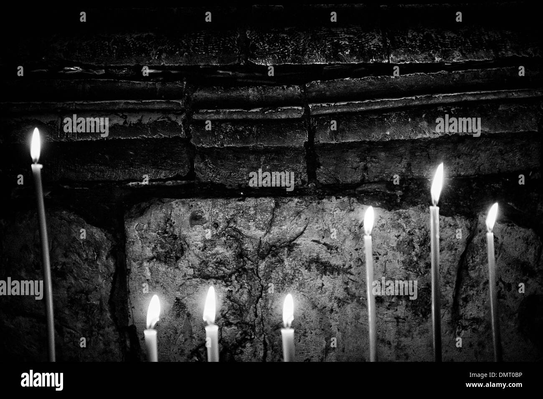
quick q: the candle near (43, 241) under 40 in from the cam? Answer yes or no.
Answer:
yes
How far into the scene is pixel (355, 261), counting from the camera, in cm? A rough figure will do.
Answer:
56 cm
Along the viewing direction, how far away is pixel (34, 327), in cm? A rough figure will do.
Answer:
56 cm
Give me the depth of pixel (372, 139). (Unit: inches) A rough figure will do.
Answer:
21 in
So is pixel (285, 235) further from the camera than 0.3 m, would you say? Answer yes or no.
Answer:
yes
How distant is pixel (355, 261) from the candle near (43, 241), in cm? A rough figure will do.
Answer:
34 cm
